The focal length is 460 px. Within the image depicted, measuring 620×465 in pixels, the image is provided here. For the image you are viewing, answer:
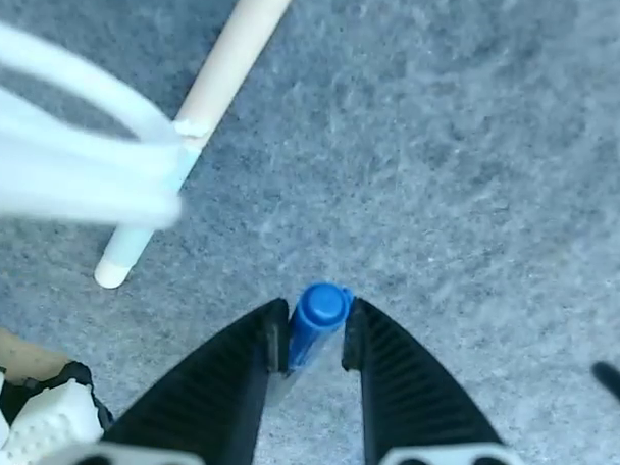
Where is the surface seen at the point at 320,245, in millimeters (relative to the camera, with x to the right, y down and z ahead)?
(4, 5, 181)

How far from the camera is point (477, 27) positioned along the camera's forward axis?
0.143 m

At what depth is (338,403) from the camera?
8.89 inches

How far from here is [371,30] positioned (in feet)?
0.471

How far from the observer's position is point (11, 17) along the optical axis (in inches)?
5.66

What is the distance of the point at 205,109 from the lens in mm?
144

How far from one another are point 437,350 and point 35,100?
18.6 cm

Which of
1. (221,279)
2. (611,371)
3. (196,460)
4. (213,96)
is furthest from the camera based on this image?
(611,371)

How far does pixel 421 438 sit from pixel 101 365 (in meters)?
0.175

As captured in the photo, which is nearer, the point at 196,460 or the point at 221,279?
the point at 196,460

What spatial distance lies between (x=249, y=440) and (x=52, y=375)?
157mm

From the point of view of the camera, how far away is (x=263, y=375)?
0.110m

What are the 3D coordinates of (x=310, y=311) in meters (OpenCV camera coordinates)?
(0.000, 0.019, 0.113)

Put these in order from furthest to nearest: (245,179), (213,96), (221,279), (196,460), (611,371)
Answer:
1. (611,371)
2. (221,279)
3. (245,179)
4. (213,96)
5. (196,460)

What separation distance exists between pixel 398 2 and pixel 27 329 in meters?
0.196

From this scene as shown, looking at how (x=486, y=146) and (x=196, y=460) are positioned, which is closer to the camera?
(x=196, y=460)

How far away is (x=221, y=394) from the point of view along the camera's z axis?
0.093 meters

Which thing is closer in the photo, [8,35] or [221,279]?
[8,35]

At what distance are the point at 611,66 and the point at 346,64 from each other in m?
0.087

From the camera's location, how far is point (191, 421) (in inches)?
3.39

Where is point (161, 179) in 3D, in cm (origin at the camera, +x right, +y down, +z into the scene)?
(-5.2, -1.8, 16.2)

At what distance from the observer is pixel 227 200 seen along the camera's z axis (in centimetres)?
17.2

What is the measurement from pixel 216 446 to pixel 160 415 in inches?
0.52
